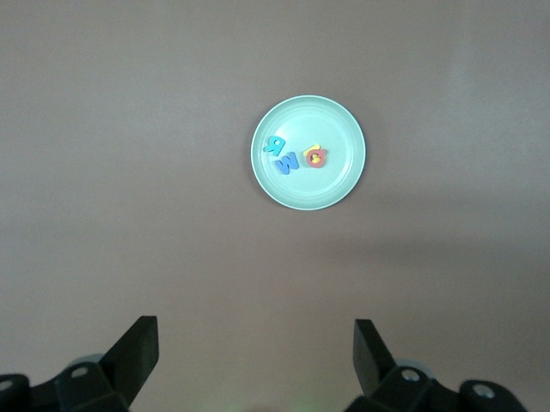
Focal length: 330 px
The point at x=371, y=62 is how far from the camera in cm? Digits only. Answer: 57.8
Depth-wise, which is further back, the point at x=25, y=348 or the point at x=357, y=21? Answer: point at x=25, y=348
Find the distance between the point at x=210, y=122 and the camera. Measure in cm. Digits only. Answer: 61.0
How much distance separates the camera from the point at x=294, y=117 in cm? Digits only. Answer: 59.5
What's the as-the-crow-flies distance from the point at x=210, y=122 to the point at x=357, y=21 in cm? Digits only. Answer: 31.0
